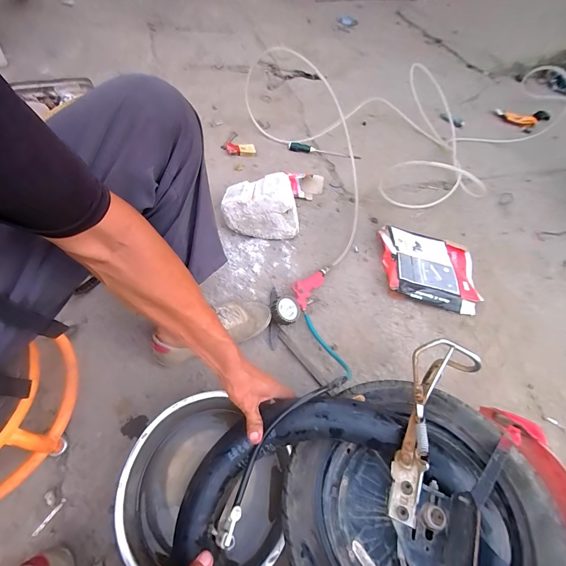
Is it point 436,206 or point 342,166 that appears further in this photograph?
point 342,166

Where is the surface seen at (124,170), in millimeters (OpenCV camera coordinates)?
(-197, -141, 375)

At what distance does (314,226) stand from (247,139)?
51.2 cm

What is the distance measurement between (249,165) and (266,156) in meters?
0.108

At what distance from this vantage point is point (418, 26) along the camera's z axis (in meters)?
2.136

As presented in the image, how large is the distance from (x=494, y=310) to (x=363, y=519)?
2.430 feet

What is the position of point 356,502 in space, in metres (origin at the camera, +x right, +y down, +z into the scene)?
(0.103, 0.309, 0.442)

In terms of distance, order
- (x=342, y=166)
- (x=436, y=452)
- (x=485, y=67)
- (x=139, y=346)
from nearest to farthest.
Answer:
(x=436, y=452), (x=139, y=346), (x=342, y=166), (x=485, y=67)

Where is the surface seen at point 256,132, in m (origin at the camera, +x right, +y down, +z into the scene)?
(-0.108, -0.603, 1.208)

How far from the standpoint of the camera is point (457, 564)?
0.324 meters

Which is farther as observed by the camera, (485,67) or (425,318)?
(485,67)

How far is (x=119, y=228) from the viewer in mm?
321

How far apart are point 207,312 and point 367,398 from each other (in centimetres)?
31.3

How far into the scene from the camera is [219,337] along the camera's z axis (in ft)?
1.404

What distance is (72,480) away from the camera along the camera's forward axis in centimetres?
54.9

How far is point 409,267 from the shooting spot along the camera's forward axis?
2.940 ft

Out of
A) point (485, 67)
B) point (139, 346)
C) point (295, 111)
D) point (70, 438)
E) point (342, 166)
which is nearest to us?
point (70, 438)

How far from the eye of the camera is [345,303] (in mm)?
841

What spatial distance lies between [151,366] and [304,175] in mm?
767

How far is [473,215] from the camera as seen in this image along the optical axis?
3.540 ft

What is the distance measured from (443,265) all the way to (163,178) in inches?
33.03

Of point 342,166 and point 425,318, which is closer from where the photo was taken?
point 425,318

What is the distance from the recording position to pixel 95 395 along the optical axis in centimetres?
62.3
